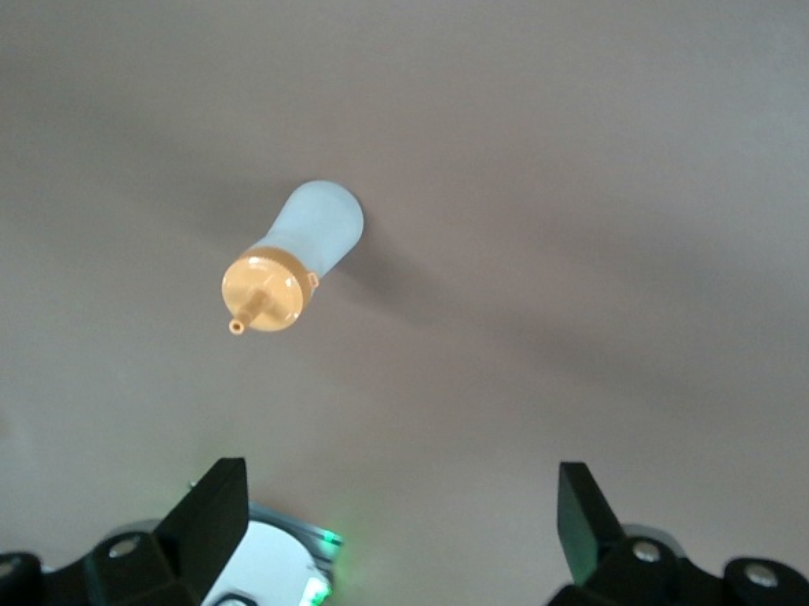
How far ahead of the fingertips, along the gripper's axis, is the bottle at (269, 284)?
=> Looks like 6.8 in.
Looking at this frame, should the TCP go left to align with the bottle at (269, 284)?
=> Yes.
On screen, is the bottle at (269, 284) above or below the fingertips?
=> The bottle at (269, 284) appears above the fingertips in the photo.
